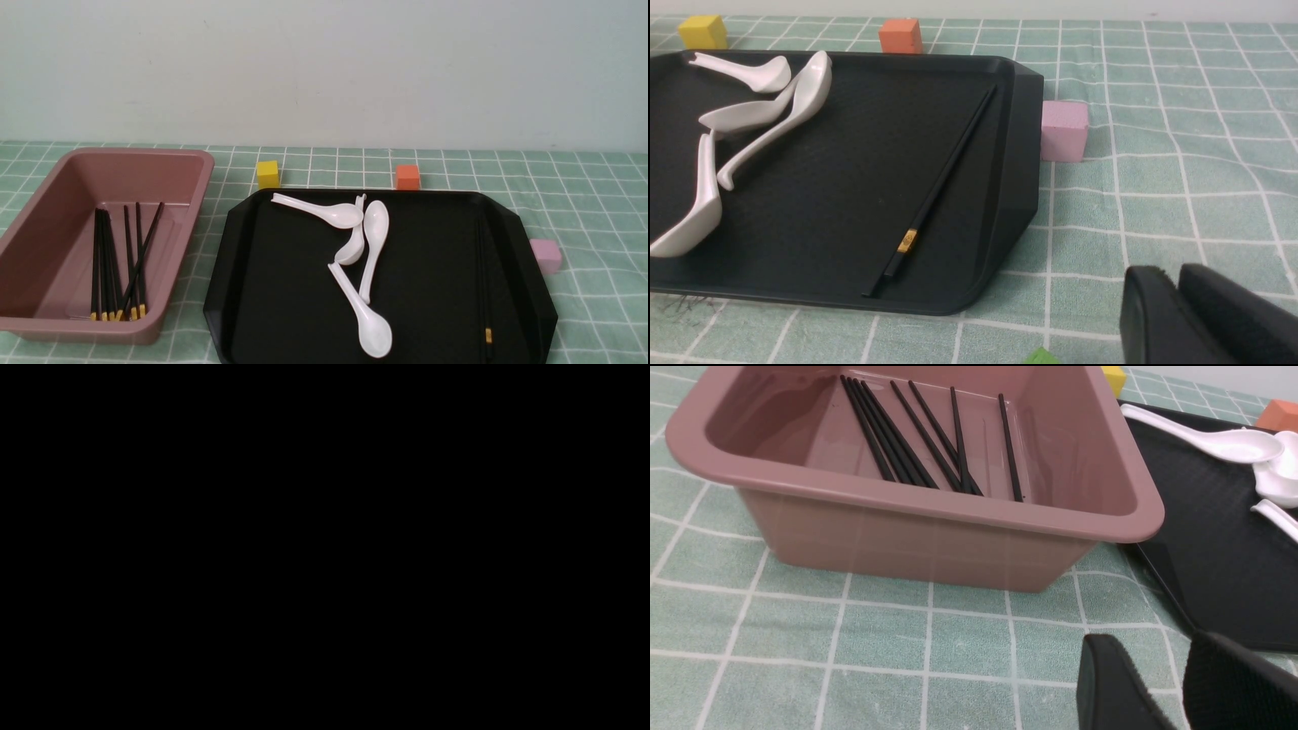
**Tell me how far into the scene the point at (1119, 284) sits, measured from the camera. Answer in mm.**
About 278 mm

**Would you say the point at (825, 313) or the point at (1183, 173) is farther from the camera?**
The point at (1183, 173)

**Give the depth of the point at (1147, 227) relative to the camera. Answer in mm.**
About 312 mm

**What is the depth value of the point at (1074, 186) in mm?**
About 346 mm

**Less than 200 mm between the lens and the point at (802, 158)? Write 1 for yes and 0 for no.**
0

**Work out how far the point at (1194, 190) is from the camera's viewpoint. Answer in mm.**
About 336 mm

